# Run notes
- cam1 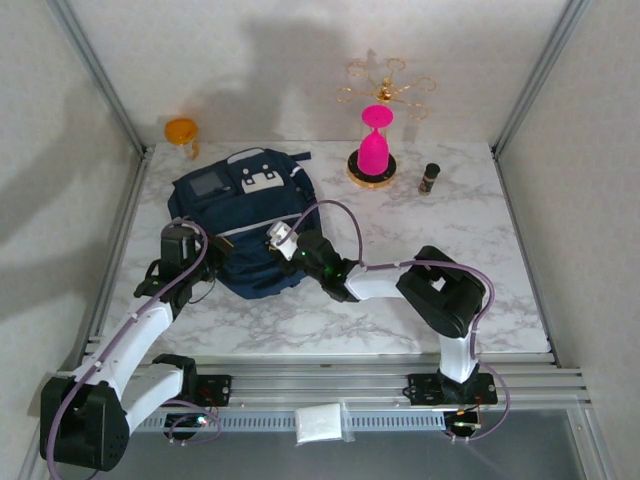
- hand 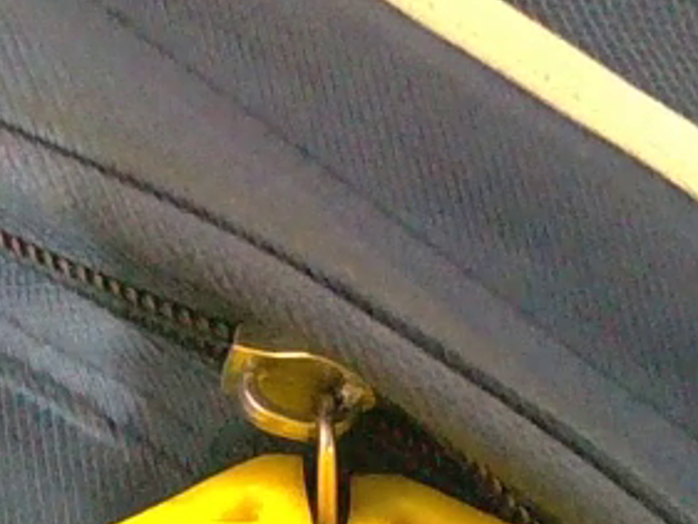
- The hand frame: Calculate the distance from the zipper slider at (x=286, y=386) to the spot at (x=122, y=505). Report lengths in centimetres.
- It comes to 2.4 cm.
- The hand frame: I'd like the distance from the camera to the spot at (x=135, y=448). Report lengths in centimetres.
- Approximately 9.7 cm.
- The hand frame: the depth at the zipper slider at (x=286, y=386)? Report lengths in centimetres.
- Depth: 8.6 cm.
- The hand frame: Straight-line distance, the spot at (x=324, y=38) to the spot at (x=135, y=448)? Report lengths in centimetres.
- It's about 4.4 cm.
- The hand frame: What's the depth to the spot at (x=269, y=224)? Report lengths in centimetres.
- Depth: 8.2 cm.
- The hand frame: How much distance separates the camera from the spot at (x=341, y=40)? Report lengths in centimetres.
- The spot at (x=341, y=40) sits about 9.4 cm away.
